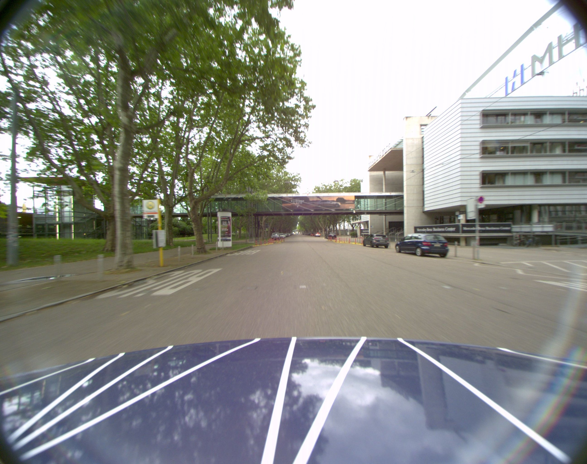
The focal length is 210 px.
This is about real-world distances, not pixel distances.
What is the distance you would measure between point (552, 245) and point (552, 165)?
317 inches

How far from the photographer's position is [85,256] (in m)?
14.5

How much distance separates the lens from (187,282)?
24.4 feet

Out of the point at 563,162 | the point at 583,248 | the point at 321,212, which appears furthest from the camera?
the point at 321,212

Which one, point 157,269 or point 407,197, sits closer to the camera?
point 157,269

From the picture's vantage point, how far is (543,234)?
18.7 m

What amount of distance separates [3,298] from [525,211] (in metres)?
39.2

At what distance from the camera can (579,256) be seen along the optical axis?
12.7 m

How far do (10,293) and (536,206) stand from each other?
1450 inches

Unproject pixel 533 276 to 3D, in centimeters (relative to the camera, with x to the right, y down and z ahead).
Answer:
(961, 169, 828)

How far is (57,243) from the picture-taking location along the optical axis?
1673 cm

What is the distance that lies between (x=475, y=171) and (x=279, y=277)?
2344cm

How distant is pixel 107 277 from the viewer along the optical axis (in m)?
8.20

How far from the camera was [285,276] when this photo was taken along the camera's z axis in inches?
308

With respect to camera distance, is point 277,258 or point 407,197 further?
point 407,197

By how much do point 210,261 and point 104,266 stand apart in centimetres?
540

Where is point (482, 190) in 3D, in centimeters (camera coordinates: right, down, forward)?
(1838, -424, 2021)

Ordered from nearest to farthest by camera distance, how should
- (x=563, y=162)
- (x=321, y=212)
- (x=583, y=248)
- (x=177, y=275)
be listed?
(x=177, y=275)
(x=583, y=248)
(x=563, y=162)
(x=321, y=212)

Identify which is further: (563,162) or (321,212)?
(321,212)

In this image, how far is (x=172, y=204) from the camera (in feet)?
75.6

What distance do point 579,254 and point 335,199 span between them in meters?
24.7

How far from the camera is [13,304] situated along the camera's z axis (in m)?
5.32

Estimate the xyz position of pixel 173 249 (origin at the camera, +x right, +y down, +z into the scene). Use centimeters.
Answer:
(-1260, 155, 2137)
